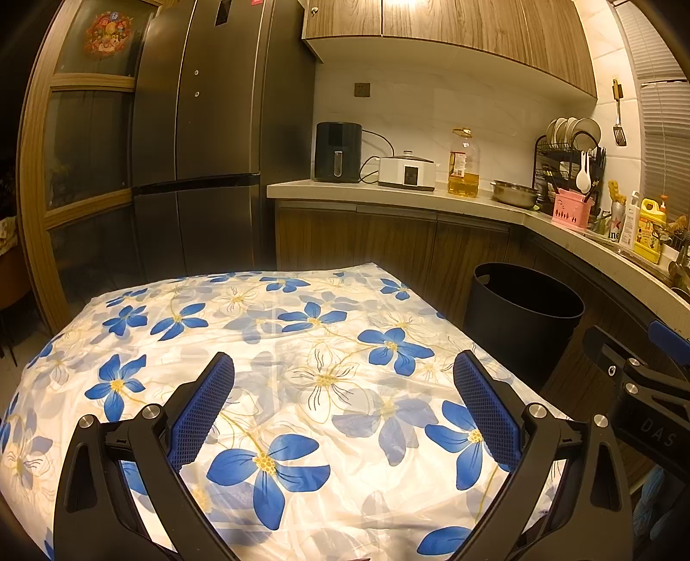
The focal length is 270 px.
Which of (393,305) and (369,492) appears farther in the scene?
(393,305)

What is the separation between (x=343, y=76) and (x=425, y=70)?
1.540ft

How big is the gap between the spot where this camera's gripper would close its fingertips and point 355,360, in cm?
19.4

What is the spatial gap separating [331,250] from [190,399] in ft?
3.158

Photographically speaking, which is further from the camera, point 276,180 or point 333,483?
point 276,180

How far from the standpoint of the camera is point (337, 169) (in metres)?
1.143

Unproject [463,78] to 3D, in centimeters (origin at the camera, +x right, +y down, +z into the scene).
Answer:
(67.8, -114.9, 105.8)

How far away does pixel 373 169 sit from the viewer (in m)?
1.303

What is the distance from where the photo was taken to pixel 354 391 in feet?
0.891

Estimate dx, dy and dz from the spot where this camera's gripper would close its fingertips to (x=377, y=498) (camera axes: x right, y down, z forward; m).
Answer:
(0.029, 0.142, 0.033)

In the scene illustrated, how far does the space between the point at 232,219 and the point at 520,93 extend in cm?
169.7

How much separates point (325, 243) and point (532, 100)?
4.980 feet

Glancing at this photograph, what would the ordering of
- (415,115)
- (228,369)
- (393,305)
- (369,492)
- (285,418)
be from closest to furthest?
1. (228,369)
2. (369,492)
3. (285,418)
4. (393,305)
5. (415,115)

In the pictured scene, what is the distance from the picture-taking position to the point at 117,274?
3.280 ft

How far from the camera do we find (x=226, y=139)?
2.533 feet

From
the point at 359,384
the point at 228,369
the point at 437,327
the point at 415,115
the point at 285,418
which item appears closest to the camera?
the point at 228,369

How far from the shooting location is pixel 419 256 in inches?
38.05

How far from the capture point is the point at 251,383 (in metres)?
0.267

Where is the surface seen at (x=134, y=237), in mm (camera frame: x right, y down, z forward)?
(-1075, -230, 1049)

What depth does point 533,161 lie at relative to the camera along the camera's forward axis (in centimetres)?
115.7

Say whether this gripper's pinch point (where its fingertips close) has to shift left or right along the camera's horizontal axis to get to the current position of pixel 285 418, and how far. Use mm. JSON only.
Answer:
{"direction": "left", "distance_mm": 56}

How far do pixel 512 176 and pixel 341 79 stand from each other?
1.132 meters

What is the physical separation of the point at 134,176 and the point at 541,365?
5.078 ft

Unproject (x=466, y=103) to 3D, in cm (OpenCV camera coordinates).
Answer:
(68.9, -100.0, 112.5)

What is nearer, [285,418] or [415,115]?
[285,418]

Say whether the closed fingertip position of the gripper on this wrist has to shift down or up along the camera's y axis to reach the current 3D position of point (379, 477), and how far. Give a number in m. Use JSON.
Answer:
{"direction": "down", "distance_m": 0.133}

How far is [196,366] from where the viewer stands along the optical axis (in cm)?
27.5
